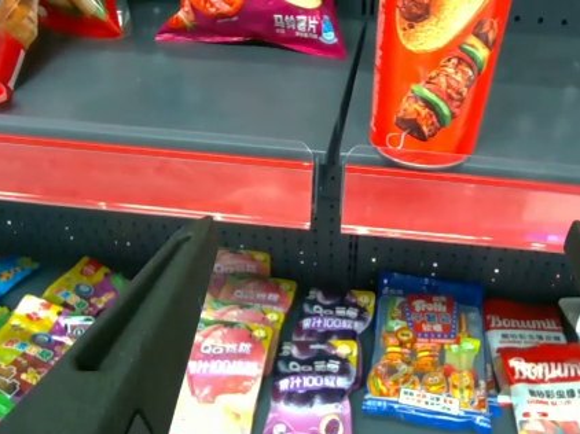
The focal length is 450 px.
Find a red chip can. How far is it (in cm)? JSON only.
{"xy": [439, 35], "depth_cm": 20.8}
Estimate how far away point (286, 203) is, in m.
0.26
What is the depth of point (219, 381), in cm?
55.3
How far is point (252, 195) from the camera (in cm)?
26.0
